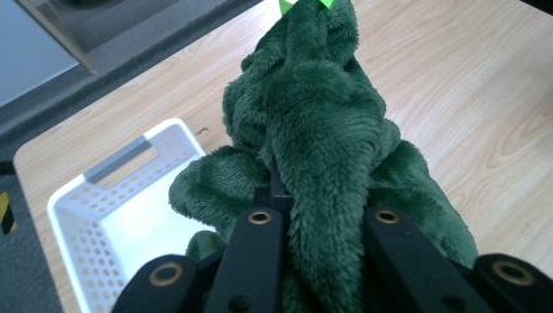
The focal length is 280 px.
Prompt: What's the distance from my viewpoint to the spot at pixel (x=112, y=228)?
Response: It's about 0.363 m away.

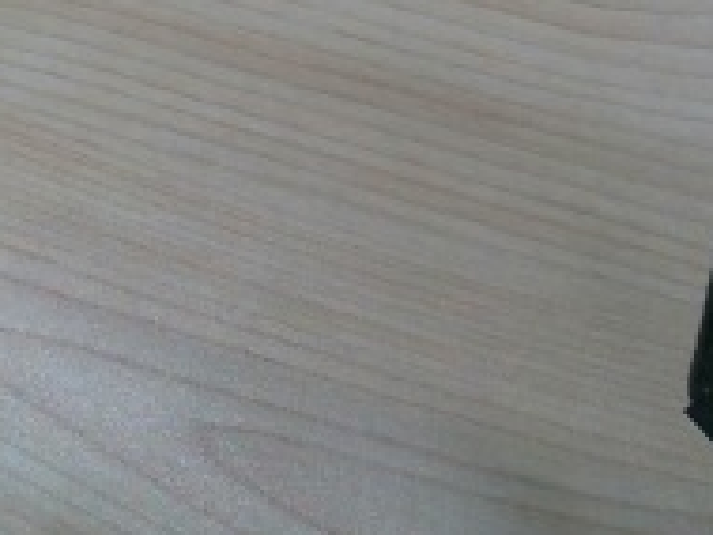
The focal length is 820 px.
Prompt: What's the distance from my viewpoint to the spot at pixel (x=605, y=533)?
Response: It's about 0.128 m away.

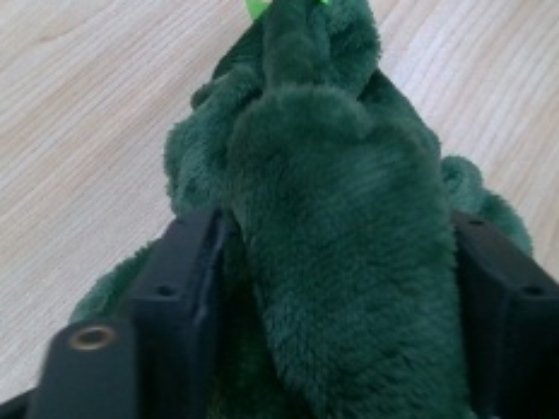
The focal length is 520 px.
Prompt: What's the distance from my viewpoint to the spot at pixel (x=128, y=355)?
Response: It's about 0.064 m away.

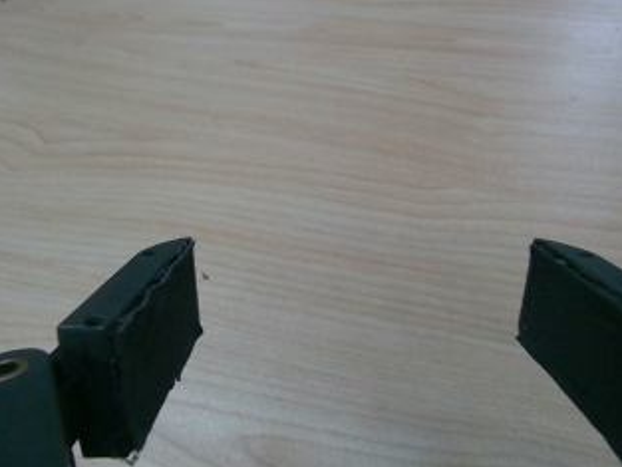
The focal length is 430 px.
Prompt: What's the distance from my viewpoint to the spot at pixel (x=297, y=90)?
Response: It's about 0.266 m away.

